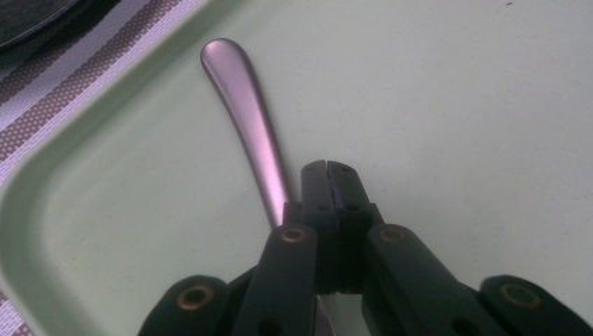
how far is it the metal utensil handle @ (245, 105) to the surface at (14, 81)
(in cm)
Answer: About 10.6 centimeters apart.
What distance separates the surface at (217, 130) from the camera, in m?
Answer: It's roughly 0.123 meters from the lens.
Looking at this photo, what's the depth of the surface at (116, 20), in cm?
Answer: Somewhere near 14.0 centimeters.
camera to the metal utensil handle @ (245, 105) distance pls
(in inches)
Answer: Approximately 4.8 inches.
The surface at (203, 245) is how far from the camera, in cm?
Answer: Roughly 11.3 centimeters.
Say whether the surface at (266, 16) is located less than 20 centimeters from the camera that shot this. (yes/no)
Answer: Yes.
